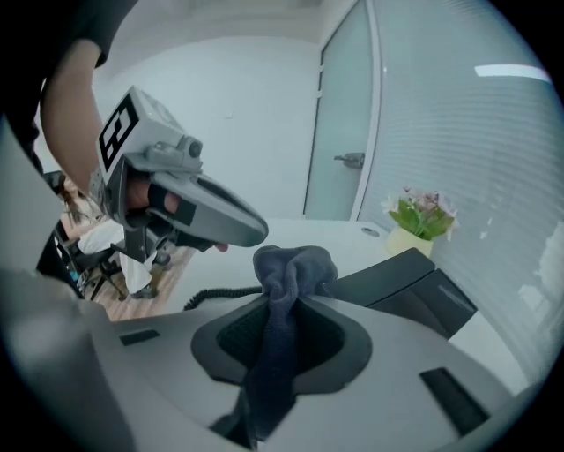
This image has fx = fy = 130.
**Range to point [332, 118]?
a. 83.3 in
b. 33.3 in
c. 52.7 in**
b

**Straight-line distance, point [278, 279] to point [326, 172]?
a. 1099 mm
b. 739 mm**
a

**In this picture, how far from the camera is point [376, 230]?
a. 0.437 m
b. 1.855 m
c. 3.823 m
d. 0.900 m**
a

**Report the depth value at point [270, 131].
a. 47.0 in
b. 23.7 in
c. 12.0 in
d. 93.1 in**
a

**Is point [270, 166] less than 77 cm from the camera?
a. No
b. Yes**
a

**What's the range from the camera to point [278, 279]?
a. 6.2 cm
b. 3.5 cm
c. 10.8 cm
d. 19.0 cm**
c

